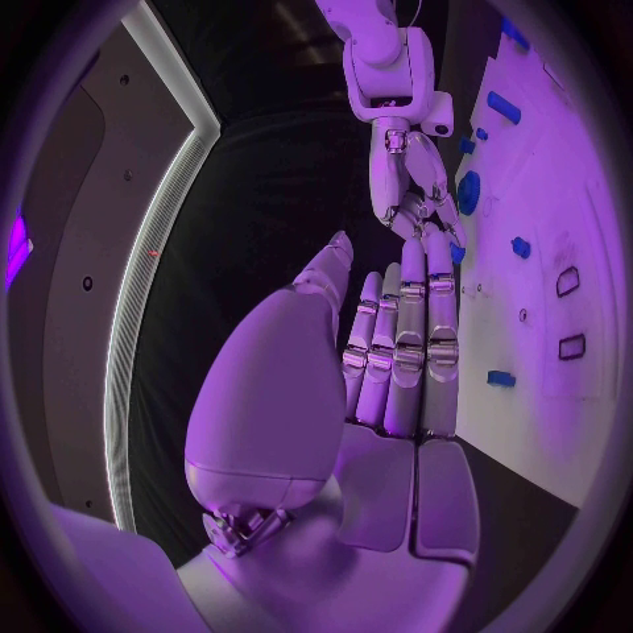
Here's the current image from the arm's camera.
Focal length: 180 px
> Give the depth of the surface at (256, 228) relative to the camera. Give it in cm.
72.1 cm.
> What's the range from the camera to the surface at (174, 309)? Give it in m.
0.791 m.
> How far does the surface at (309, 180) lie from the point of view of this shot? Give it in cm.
69.6 cm.
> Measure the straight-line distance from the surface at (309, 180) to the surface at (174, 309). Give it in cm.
87.8 cm.
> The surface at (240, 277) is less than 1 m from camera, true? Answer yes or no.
Yes.
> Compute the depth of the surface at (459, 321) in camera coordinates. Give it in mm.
224 mm.
